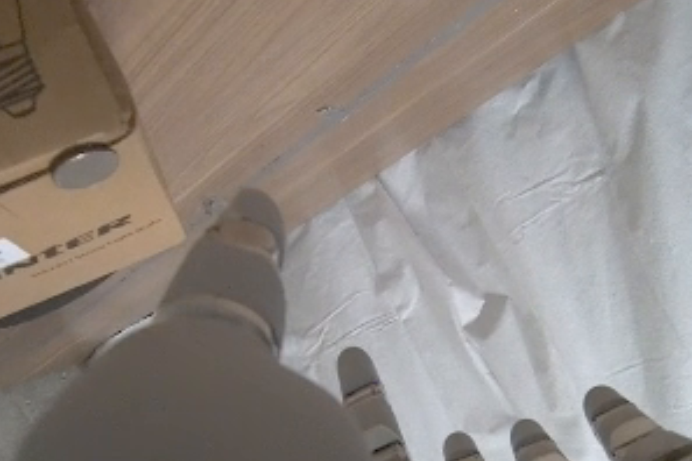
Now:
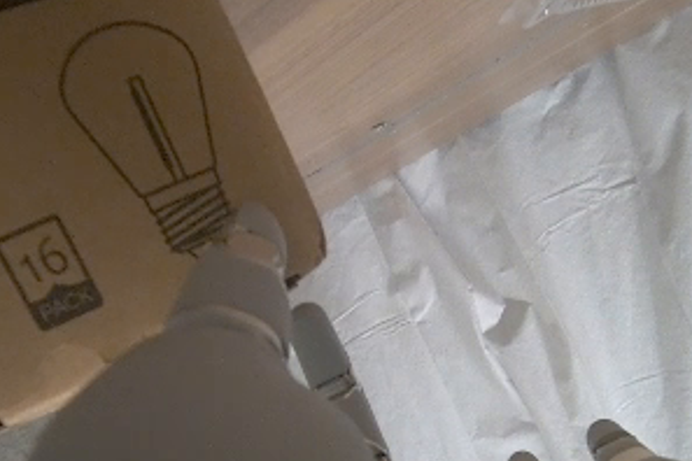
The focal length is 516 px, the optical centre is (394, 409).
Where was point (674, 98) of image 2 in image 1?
[633, 88]
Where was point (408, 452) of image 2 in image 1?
hidden
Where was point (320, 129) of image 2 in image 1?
[253, 102]
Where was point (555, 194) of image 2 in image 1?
[526, 189]
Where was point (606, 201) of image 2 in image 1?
[578, 194]
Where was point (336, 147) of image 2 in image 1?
[284, 130]
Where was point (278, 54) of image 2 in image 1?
[161, 3]
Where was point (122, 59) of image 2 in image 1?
out of view
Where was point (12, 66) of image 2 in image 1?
out of view
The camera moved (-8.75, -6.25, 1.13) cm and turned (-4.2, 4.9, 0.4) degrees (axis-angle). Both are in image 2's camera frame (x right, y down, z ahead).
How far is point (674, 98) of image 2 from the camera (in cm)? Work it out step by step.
Same point in image 1: (633, 88)
Lens distortion: small, but non-square pixels can throw off triangulation
Depth by eye ~ 56.3 cm
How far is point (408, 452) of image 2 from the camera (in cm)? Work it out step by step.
Same point in image 1: hidden, so can't triangulate
Depth by eye ~ 81.4 cm
